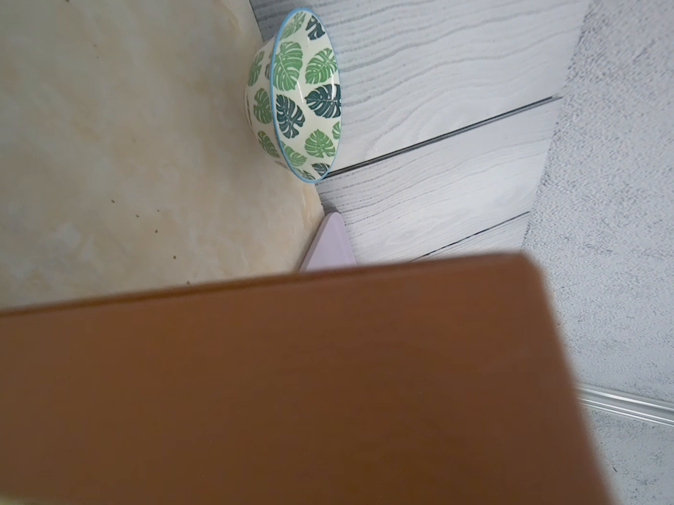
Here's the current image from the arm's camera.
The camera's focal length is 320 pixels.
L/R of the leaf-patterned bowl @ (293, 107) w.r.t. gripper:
Left
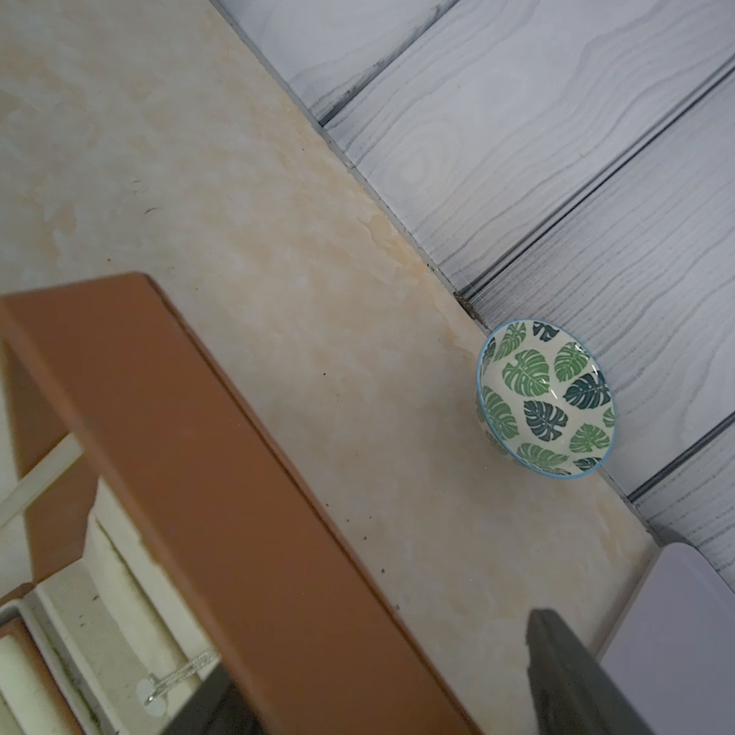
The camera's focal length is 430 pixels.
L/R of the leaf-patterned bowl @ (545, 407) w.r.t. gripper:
Right
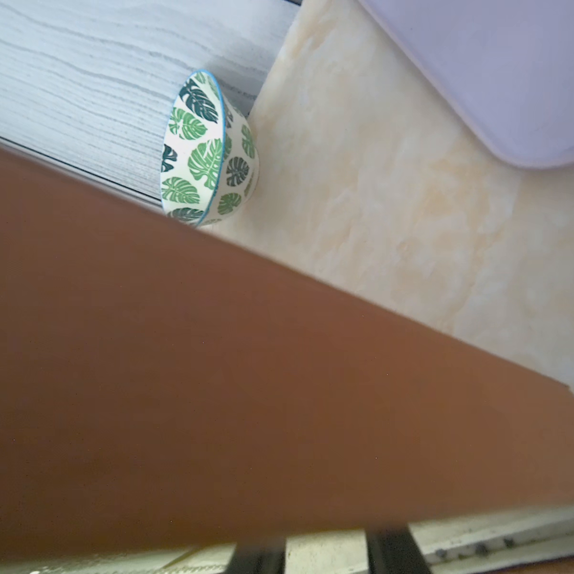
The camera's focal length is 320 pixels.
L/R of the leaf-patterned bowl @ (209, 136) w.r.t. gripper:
Left
